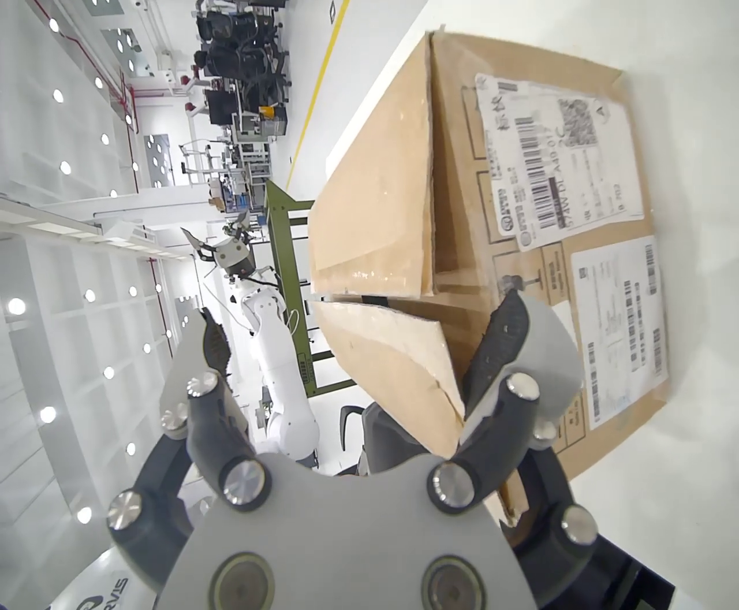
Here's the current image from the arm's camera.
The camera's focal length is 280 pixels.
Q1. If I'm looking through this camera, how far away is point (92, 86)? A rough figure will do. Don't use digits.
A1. Four hundred eighty-five centimetres.

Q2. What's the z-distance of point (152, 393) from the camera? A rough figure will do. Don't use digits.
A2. Five hundred fifty centimetres.

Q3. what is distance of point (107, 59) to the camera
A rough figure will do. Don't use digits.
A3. Four hundred sixty-nine centimetres.

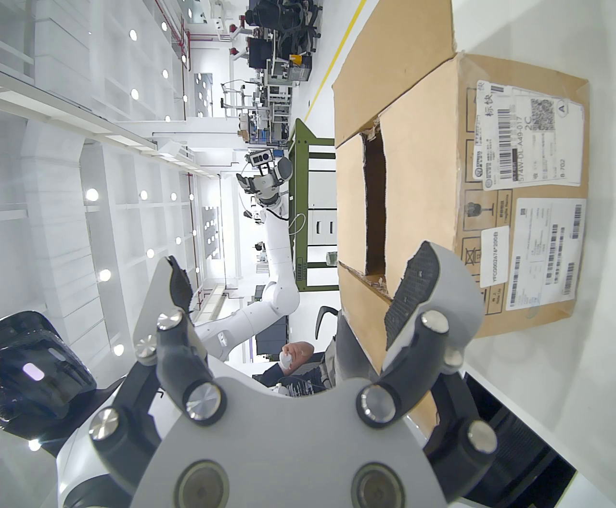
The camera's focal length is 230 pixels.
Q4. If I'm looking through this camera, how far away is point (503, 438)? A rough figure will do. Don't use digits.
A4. Fifty-three centimetres.

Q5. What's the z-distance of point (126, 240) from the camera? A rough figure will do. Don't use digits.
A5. Four hundred seventy-eight centimetres.

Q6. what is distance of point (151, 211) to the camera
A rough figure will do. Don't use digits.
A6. Five hundred fifty-six centimetres.

